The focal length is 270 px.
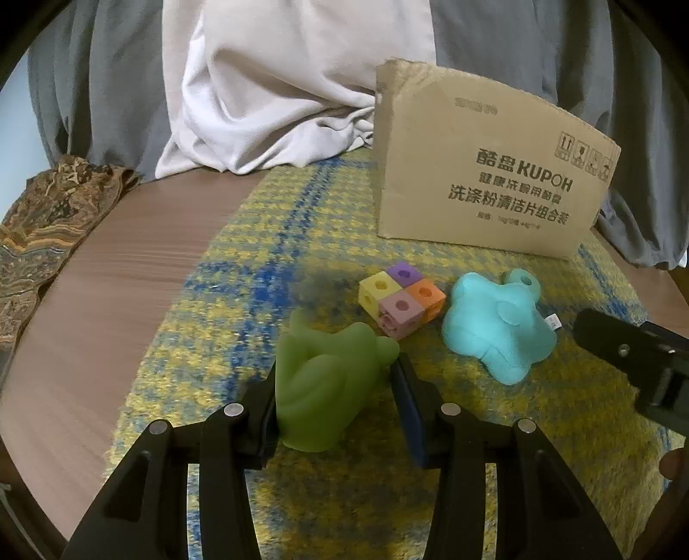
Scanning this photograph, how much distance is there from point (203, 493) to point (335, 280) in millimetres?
164

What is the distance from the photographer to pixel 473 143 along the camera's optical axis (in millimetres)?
153

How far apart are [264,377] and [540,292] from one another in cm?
21.4

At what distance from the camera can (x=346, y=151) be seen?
1.351ft

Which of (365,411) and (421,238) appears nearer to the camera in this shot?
(365,411)

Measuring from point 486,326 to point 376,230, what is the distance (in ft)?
0.46

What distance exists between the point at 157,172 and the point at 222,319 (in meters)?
0.44

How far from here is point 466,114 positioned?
13.8 cm

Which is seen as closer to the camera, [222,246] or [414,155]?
[414,155]

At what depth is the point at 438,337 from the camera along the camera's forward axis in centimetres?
15.9

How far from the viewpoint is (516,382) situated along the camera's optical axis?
12.3 centimetres

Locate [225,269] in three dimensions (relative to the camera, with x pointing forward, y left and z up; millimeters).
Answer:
(201, 94, 18)

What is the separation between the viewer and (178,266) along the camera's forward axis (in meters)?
0.21

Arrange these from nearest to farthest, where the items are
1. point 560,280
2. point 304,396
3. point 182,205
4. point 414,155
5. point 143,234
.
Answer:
point 304,396
point 414,155
point 560,280
point 143,234
point 182,205

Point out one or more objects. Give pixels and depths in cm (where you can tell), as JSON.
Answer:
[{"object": "four-colour cube block", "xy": [401, 300], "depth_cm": 15.6}, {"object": "green soft toy", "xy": [327, 388], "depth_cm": 8.0}, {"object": "cardboard box", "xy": [482, 172], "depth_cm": 16.9}, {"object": "yellow-and-blue woven mat", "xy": [267, 259], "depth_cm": 21.0}, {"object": "brown wooden table", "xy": [108, 280]}, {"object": "turquoise star-shaped toy", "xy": [495, 328], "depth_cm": 13.3}]

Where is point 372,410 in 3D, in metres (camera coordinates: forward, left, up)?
(0.127, -0.016, -0.061)

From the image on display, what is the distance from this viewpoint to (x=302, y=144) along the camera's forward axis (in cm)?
35.4

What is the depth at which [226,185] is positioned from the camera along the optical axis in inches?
13.19
